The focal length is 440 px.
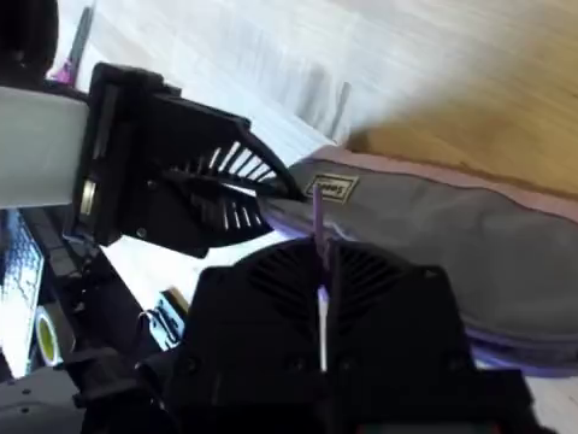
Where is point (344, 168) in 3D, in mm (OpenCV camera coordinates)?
(37, -33, 291)

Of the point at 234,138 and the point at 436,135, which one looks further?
the point at 436,135

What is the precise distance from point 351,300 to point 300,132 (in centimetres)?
25.8

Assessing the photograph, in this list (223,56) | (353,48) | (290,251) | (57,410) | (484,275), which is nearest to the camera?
(290,251)

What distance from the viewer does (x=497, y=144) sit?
0.260 meters

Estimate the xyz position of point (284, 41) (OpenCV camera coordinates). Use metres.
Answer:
(-0.003, -0.149, 0.373)

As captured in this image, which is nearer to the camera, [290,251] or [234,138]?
[290,251]

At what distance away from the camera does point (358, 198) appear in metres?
0.266

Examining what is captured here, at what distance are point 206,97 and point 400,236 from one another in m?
0.302

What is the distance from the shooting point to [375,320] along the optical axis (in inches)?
4.82

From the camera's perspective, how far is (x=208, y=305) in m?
0.135

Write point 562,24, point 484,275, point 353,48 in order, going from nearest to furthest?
1. point 484,275
2. point 562,24
3. point 353,48

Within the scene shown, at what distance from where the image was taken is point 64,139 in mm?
234

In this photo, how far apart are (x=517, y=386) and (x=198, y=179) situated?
215mm

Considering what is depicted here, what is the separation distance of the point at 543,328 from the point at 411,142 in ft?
0.521

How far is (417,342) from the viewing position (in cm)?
11.4

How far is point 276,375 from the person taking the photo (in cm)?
10.5

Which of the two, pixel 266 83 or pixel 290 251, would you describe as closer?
pixel 290 251

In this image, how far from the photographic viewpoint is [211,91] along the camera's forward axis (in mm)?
454

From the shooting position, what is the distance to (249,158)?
274 millimetres

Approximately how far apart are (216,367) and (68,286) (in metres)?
0.784

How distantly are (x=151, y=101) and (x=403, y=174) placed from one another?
0.157m

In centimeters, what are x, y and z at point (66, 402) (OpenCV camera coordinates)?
(-18.7, 15.6, 38.7)
